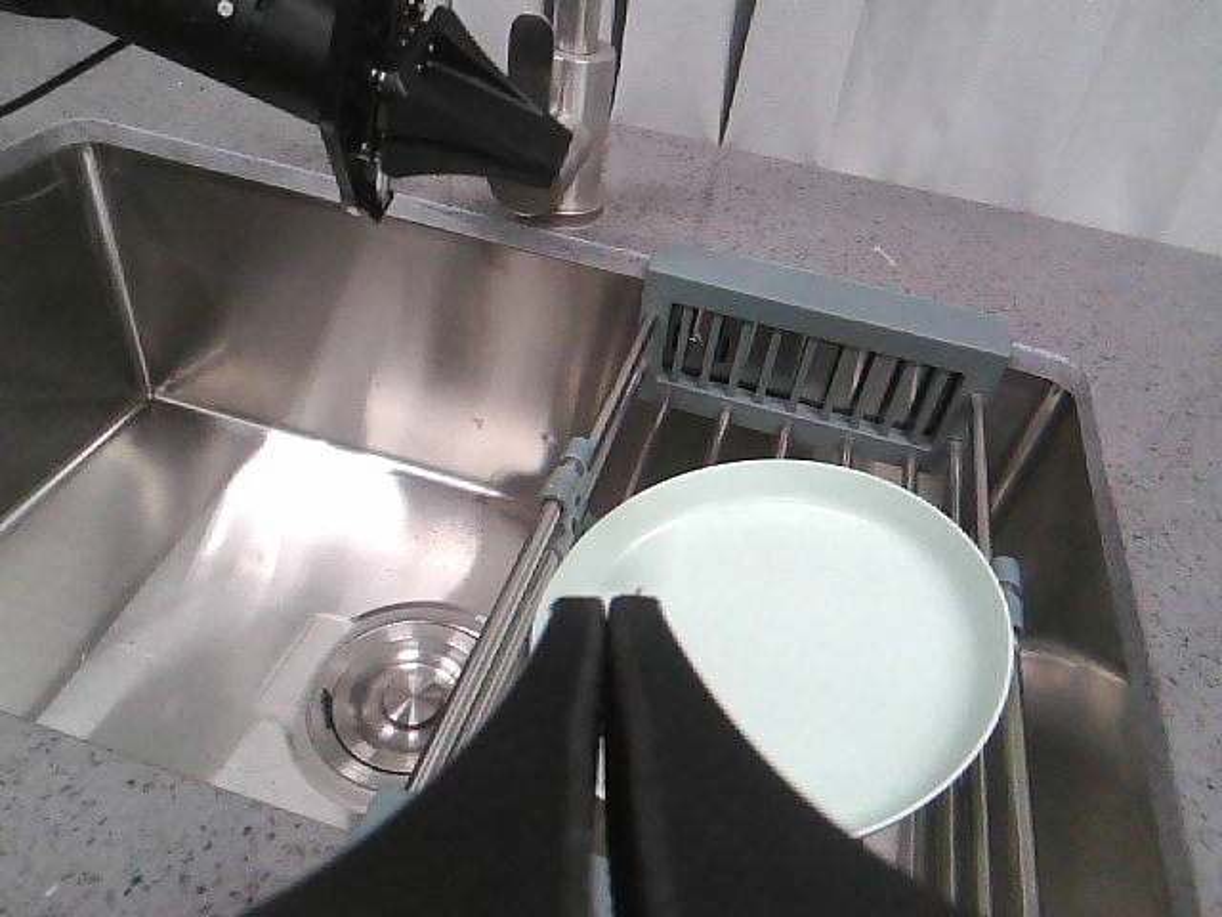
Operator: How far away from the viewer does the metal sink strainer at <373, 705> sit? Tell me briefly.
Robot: Looks like 53 centimeters.
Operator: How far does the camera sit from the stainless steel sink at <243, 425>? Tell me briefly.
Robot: Close to 68 centimeters.
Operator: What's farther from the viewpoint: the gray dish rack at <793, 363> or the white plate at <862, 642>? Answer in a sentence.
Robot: The gray dish rack is more distant.
